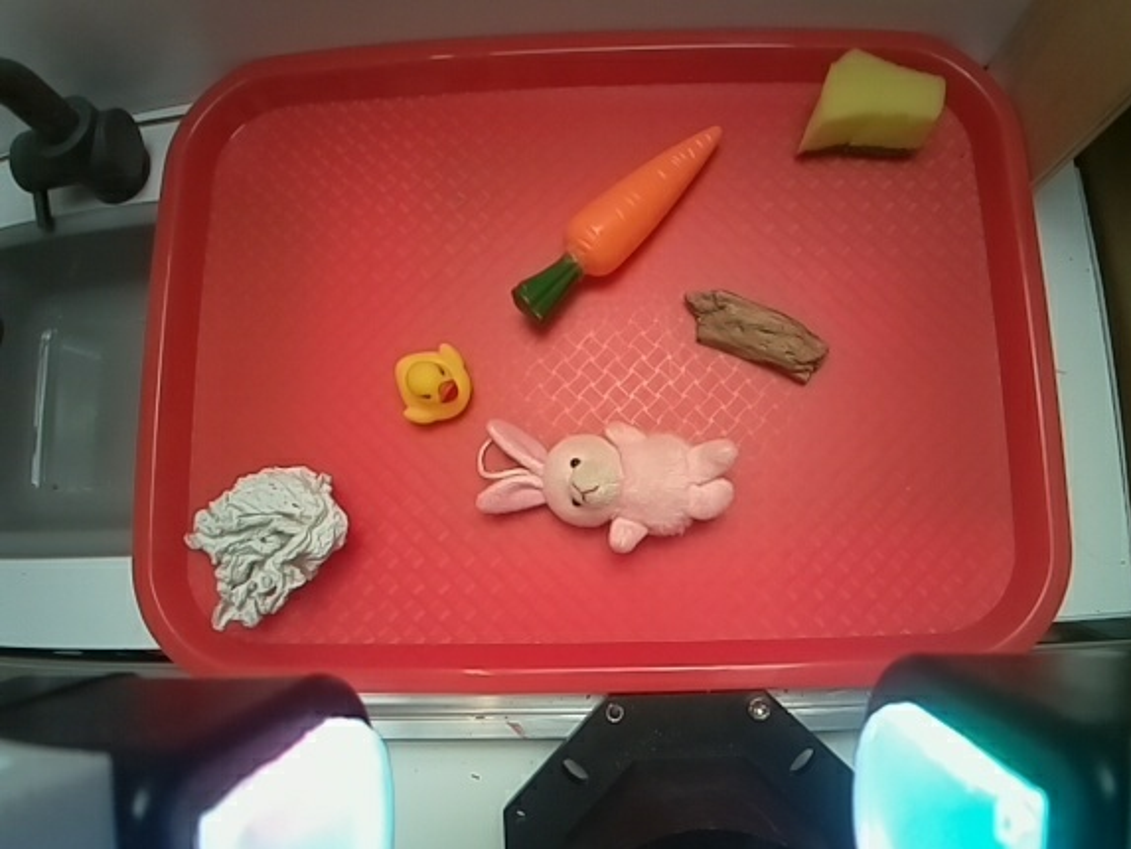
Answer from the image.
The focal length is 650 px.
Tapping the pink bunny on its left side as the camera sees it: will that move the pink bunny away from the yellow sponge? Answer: No
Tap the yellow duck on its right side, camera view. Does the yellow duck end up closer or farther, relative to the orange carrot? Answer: Farther
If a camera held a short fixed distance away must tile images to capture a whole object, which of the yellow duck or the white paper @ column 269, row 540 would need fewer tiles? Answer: The yellow duck
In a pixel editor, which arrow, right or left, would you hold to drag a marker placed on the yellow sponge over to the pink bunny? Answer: Left
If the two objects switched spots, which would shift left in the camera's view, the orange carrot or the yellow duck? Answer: The orange carrot
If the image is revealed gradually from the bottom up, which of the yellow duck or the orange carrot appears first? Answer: The yellow duck
